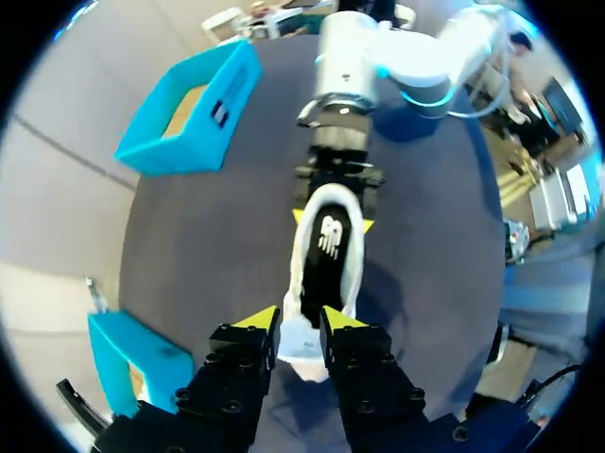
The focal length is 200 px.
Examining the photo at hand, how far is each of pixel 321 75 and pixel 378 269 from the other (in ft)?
1.017

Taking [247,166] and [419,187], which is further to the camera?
[247,166]

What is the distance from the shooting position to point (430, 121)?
0.342 m

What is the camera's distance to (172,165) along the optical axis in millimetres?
380

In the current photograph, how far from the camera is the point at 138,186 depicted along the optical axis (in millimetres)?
455

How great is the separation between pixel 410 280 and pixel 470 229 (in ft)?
0.553

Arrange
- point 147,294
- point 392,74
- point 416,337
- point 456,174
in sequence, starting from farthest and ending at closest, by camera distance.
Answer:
1. point 147,294
2. point 456,174
3. point 416,337
4. point 392,74

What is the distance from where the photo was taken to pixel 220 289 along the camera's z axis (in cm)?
34.4

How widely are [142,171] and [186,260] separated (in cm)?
31.2

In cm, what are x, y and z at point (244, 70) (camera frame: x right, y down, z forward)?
(-14.5, -41.3, 37.4)

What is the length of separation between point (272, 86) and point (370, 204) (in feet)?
1.407

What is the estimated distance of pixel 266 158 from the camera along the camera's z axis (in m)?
0.384

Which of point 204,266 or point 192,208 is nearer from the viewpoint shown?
point 204,266

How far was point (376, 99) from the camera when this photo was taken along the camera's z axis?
22.1 centimetres

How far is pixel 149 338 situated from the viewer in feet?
1.025

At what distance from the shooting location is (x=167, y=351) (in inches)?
11.62

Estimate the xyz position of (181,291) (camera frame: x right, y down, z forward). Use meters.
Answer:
(-0.255, 0.128, 0.357)

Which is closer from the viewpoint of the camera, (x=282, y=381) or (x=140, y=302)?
(x=282, y=381)

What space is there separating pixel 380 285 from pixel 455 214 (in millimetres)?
203

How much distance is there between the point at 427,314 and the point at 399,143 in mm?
330

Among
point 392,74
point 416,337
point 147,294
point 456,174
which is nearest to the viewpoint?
point 392,74

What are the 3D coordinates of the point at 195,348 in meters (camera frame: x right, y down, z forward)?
(-0.224, 0.250, 0.327)

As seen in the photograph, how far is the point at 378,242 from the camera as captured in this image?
31.6 centimetres
